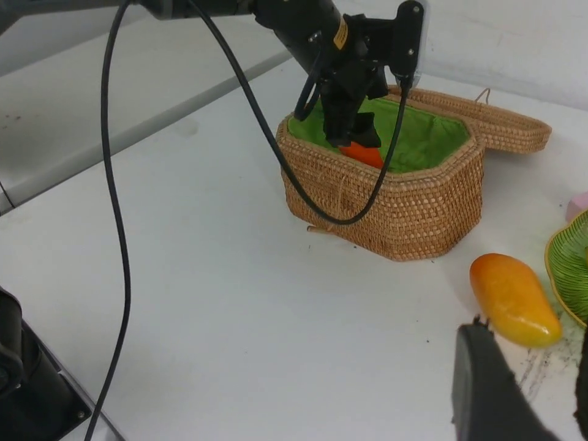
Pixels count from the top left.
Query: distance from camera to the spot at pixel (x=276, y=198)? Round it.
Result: Measured from the camera, the spot at pixel (x=276, y=198) is 86 centimetres away.
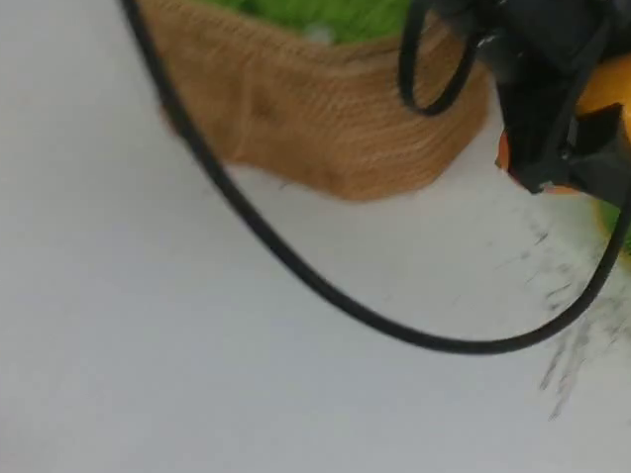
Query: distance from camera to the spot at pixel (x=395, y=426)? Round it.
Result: Measured from the camera, the spot at pixel (x=395, y=426) is 54 centimetres away.
